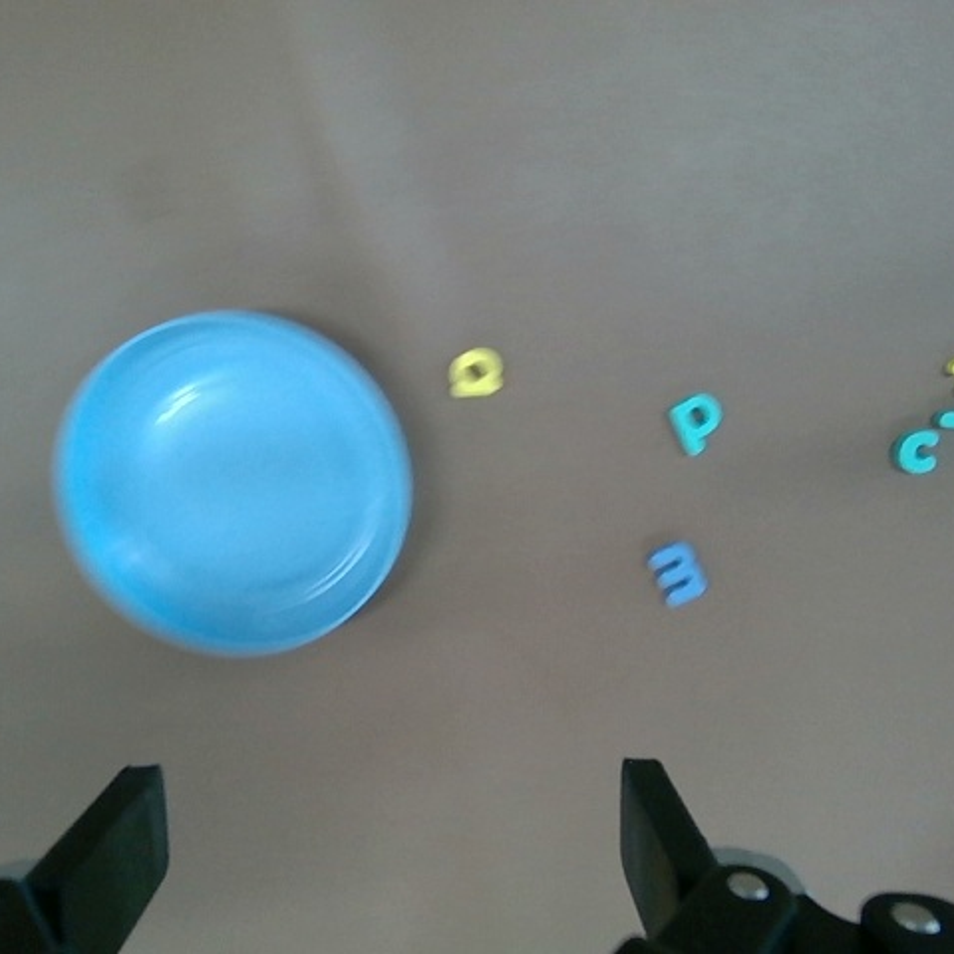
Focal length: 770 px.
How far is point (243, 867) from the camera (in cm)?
53.0
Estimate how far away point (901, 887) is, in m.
0.529
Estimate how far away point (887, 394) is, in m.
0.442
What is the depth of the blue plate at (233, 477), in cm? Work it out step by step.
Actual size ≈ 20.2 cm
Edges: (54, 483), (410, 483)
Size in the image = 410 - 54 = 356 px
Depth = focal length * actual size / size in the image = 770 * 20.2 / 356 = 43.7 cm
